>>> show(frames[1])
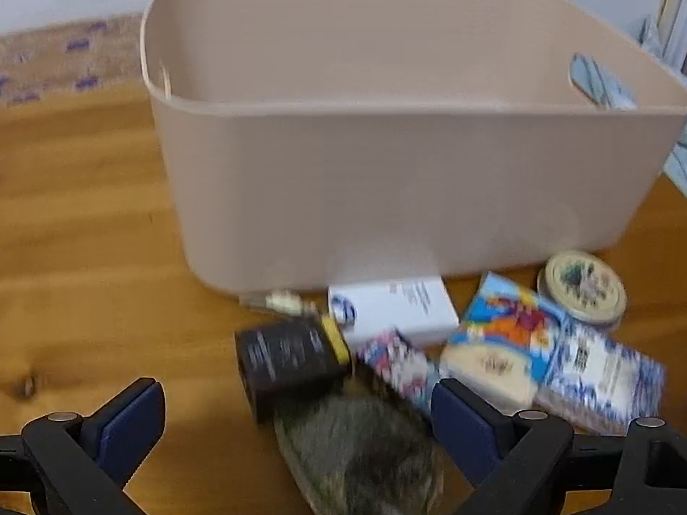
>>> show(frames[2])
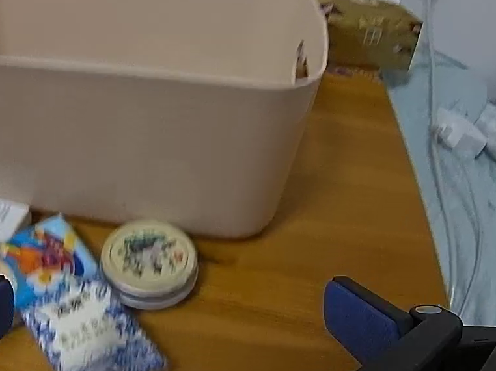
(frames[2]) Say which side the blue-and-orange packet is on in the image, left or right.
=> left
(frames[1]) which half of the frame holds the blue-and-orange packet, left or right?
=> right
